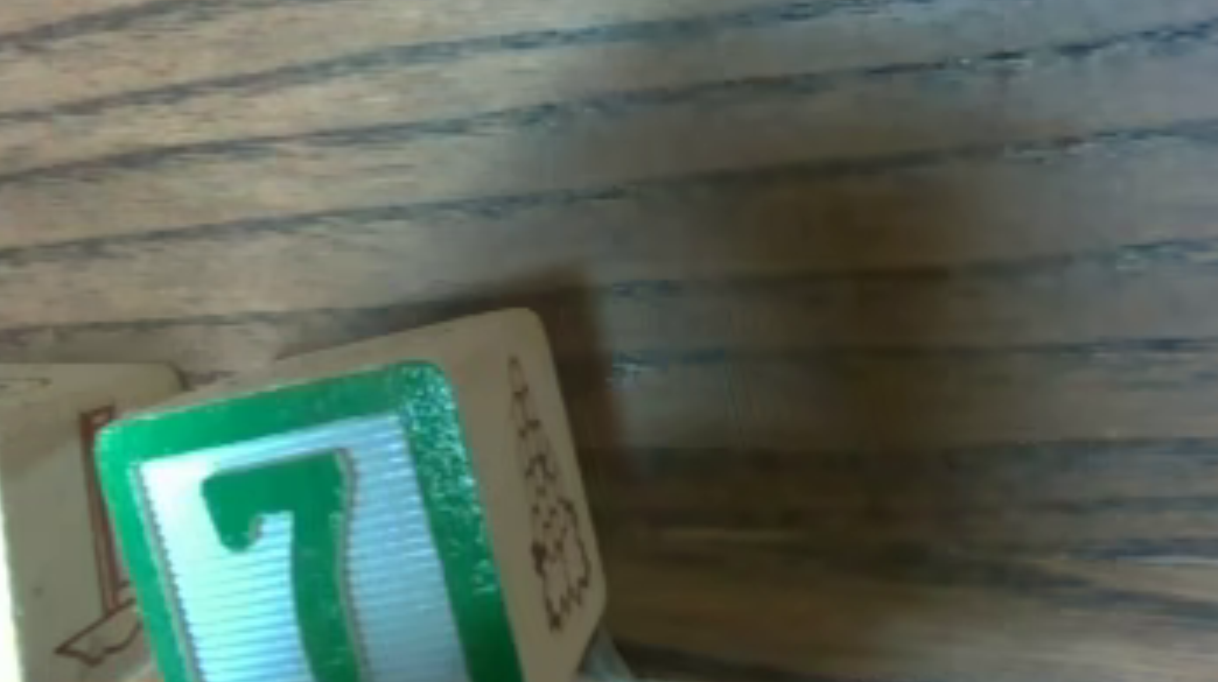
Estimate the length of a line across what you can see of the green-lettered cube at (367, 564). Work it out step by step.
Physical span ~ 3.7 cm
Endpoints: (145, 617), (581, 514)
Apparent span = sqrt((581 - 145)**2 + (617 - 514)**2) = 448 px
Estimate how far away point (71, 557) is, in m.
0.10
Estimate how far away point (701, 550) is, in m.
0.11
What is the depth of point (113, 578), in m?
0.10
